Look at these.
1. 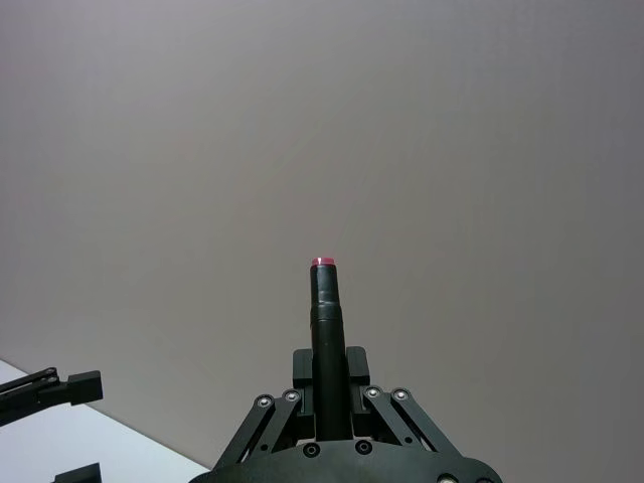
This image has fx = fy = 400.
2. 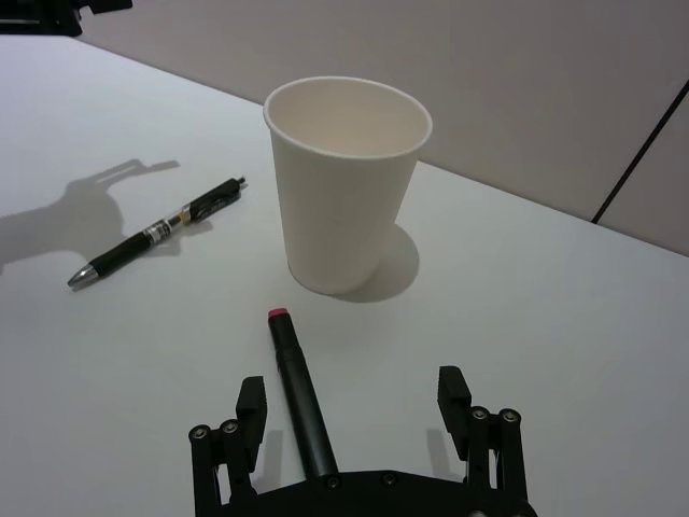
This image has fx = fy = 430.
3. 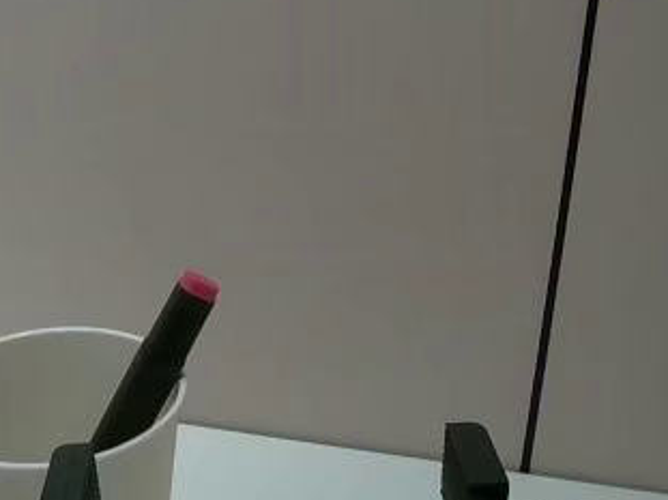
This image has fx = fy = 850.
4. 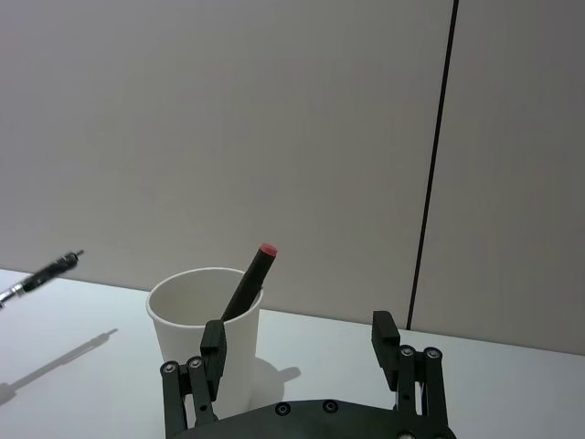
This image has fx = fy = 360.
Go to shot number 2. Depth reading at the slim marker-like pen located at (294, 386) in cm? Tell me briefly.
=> It's roughly 22.2 centimeters from the lens.
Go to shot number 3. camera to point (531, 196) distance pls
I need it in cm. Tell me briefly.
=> Somewhere near 37.8 centimeters.
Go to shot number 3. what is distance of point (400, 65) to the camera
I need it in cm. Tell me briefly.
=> Depth: 36.4 centimeters.
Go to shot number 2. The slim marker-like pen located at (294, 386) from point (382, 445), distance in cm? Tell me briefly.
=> Looks like 5.5 centimeters.
